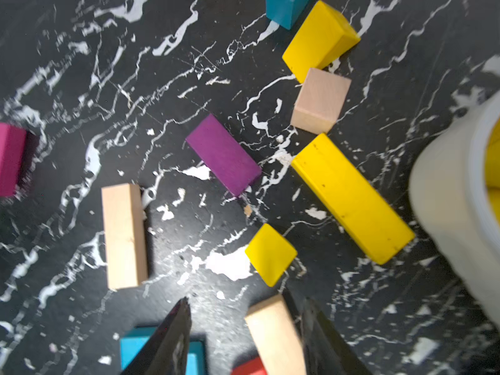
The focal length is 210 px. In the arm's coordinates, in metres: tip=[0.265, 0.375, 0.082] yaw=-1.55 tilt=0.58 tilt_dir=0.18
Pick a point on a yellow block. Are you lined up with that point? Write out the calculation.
Yellow block: pixel (374, 225)
Where the gripper would land: (256, 270)
Offset right in the image: about 0.081 m
Offset up in the image: about 0.034 m
Image right, in the arm's axes = (cos(yaw), sin(yaw)) = (cos(-1.55), sin(-1.55)) = (0.021, -1.000)
Image up, in the arm's axes = (-sin(yaw), cos(yaw)) = (1.000, 0.021)
Move = offset right * image right + offset up * image up = 0.081 * (0.021, -1.000) + 0.034 * (1.000, 0.021) = (0.036, -0.080) m
New position = tip + move = (0.265, 0.375) + (0.036, -0.080) = (0.301, 0.295) m
Length of the move = sqrt(0.036^2 + (-0.080)^2) = 0.088 m
Lined up (within 0.02 m)? 0.088 >= 0.02, so no
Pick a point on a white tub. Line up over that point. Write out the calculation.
White tub: pixel (447, 190)
Where the gripper would land: (256, 270)
Offset right in the image: about 0.106 m
Offset up in the image: about 0.053 m
Image right, in the arm's axes = (cos(yaw), sin(yaw)) = (cos(-1.55), sin(-1.55)) = (0.021, -1.000)
Image up, in the arm's axes = (-sin(yaw), cos(yaw)) = (1.000, 0.021)
Move = offset right * image right + offset up * image up = 0.106 * (0.021, -1.000) + 0.053 * (1.000, 0.021) = (0.055, -0.105) m
New position = tip + move = (0.265, 0.375) + (0.055, -0.105) = (0.320, 0.270) m
Length of the move = sqrt(0.055^2 + (-0.105)^2) = 0.119 m
Lined up already (within 0.02 m)? 0.119 >= 0.02, so no
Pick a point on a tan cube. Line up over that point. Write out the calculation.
Tan cube: pixel (320, 99)
Where the gripper would land: (256, 270)
Offset right in the image: about 0.044 m
Offset up in the image: about 0.110 m
Image right, in the arm's axes = (cos(yaw), sin(yaw)) = (cos(-1.55), sin(-1.55)) = (0.021, -1.000)
Image up, in the arm's axes = (-sin(yaw), cos(yaw)) = (1.000, 0.021)
Move = offset right * image right + offset up * image up = 0.044 * (0.021, -1.000) + 0.110 * (1.000, 0.021) = (0.111, -0.042) m
New position = tip + move = (0.265, 0.375) + (0.111, -0.042) = (0.376, 0.333) m
Length of the move = sqrt(0.111^2 + (-0.042)^2) = 0.119 m
Lined up already (within 0.02 m)? 0.119 >= 0.02, so no
